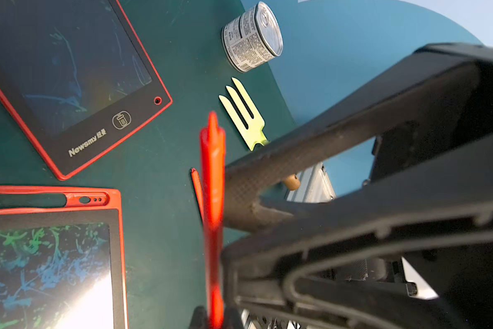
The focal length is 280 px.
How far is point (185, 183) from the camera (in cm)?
28.7
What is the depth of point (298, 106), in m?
0.581
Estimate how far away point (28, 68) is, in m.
0.194
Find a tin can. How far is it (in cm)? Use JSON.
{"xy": [249, 34], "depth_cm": 37.5}
